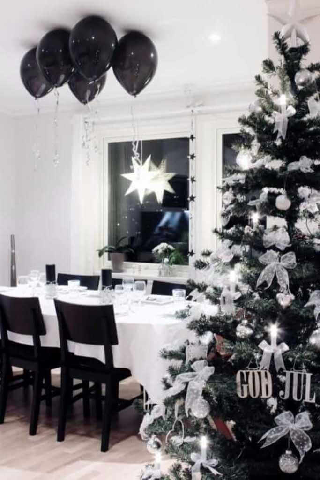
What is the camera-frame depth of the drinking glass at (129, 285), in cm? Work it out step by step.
Opposite edges: (128, 277), (128, 292)
Actual size across the view: about 10.4 cm
Size in pixels = 292 - 277 = 15 px
Focal length: about 530 px
Distance = focal length * actual size / size in pixels = 530 * 10.4 / 15 = 367.5 cm
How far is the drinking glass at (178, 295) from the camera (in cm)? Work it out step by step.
Opposite edges: (172, 294), (185, 294)
Actual size across the view: about 9.6 cm
Size in pixels = 185 - 172 = 13 px
Distance = focal length * actual size / size in pixels = 530 * 9.6 / 13 = 391.4 cm
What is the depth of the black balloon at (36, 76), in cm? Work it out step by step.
Opposite edges: (25, 53), (43, 97)
Actual size across the view: about 36.3 cm
Size in pixels = sqrt((43 - 25)^2 + (97 - 53)^2) = 48 px
Distance = focal length * actual size / size in pixels = 530 * 36.3 / 48 = 400.8 cm
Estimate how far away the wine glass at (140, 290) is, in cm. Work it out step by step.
Opposite edges: (139, 280), (138, 302)
Actual size across the view: about 16.0 cm
Size in pixels = sqrt((139 - 138)^2 + (302 - 280)^2) = 22 px
Distance = focal length * actual size / size in pixels = 530 * 16.0 / 22 = 385.5 cm
